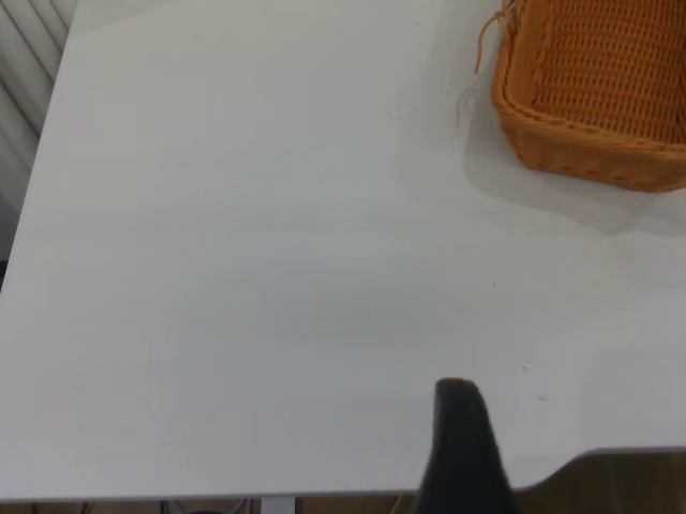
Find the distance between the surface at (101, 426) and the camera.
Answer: 48.6 centimetres
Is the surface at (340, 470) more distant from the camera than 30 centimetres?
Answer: Yes
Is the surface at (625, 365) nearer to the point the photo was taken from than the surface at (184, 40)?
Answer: Yes
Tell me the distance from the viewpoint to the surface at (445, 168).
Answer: 57.1 centimetres
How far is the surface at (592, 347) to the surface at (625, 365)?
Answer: 2.6 centimetres
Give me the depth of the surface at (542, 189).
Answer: 55.6 centimetres
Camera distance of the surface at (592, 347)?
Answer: 49.4 centimetres
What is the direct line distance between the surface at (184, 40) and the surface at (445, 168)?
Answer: 29.3 centimetres
